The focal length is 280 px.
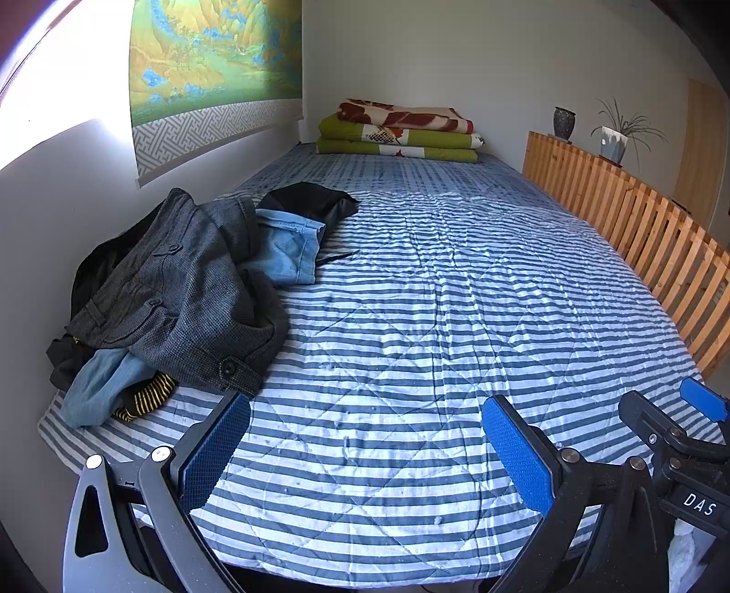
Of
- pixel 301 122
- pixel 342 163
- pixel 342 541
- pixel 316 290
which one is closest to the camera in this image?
pixel 342 541

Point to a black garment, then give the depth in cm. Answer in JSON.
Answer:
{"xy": [310, 201], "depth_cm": 65.1}

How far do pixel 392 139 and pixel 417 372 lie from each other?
1.431 metres

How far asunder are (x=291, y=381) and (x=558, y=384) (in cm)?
38.3

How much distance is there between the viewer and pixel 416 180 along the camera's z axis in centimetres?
103.7

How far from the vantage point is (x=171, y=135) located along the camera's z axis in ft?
1.734

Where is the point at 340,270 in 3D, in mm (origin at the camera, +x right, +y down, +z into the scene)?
(-51, -68, 534)

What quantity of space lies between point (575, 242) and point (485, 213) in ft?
1.036

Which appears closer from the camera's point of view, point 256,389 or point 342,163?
point 256,389

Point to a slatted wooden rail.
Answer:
(648, 237)

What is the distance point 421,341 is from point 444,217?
18.74 inches

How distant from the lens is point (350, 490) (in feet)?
0.808

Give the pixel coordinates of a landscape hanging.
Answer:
(205, 69)

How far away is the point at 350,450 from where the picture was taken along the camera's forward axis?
280mm

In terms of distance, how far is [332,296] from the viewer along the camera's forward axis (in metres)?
0.478

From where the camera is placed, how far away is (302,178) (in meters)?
1.061

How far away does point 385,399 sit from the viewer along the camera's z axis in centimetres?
33.1

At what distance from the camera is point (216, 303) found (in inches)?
13.11

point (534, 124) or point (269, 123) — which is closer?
point (269, 123)

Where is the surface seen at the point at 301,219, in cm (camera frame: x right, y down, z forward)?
(-13.6, -18.1, 55.2)
